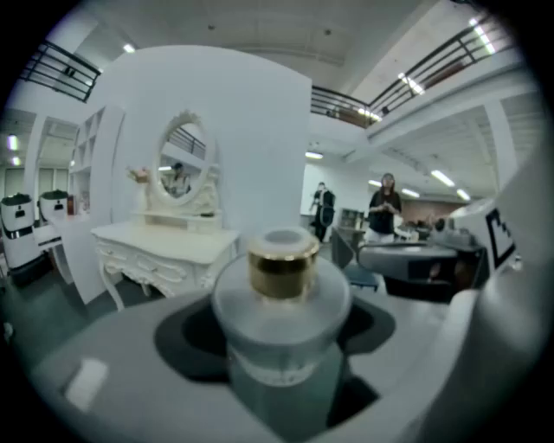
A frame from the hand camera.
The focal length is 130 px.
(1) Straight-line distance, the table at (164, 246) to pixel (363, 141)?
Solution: I'd say 357.7 centimetres.
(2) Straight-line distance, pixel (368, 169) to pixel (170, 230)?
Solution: I'd say 503.2 centimetres.
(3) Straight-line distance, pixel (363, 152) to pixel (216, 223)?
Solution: I'd say 362.8 centimetres.
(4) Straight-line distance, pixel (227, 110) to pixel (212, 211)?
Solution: I'd say 75.5 centimetres.
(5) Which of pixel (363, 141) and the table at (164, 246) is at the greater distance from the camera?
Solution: That would be pixel (363, 141).
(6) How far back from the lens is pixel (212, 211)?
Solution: Somewhere near 79.9 centimetres.
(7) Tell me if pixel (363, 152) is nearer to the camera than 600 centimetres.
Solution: Yes
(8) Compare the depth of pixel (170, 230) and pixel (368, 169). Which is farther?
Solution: Pixel (368, 169) is the more distant one.
